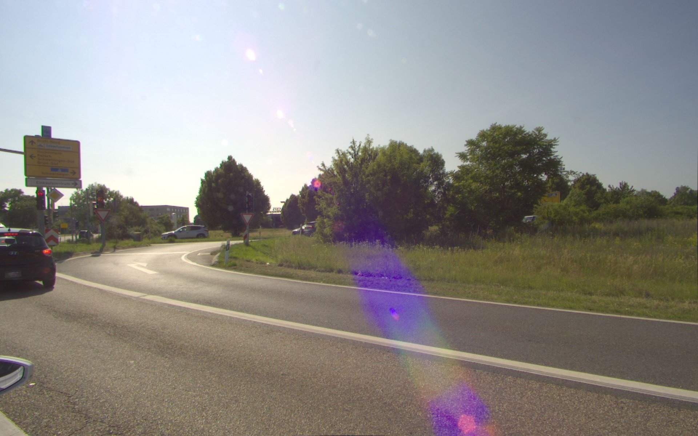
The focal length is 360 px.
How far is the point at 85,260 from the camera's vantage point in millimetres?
15677

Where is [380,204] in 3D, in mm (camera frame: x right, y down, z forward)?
(2028, -1247, 23377)

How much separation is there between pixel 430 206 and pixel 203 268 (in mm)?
19577

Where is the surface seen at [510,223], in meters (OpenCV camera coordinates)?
(13.05, -0.04, 28.99)

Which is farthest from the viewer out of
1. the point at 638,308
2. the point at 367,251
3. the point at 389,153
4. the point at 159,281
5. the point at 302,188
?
the point at 302,188

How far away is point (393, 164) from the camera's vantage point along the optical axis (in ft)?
74.5

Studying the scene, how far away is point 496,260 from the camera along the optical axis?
1243cm

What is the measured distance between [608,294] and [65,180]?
26357 mm

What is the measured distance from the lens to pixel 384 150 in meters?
22.8

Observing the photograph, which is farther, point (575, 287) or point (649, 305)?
point (575, 287)

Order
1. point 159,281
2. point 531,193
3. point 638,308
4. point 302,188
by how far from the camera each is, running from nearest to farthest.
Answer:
point 638,308, point 159,281, point 531,193, point 302,188

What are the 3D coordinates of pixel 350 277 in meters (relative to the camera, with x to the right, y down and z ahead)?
(0.02, 1.56, 10.96)

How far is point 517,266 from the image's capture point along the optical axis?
11.6 m

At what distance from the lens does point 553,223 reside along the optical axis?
3658 centimetres

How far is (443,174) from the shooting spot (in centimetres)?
3093

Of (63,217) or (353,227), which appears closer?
(353,227)

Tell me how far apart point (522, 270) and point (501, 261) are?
1.17 meters

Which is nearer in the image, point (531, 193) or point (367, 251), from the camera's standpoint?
point (367, 251)

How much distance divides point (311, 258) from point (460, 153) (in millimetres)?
24326

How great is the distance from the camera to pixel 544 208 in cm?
4131

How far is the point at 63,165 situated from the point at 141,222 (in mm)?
54596

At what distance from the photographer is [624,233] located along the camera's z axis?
22988 mm

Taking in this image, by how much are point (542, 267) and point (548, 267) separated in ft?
1.08
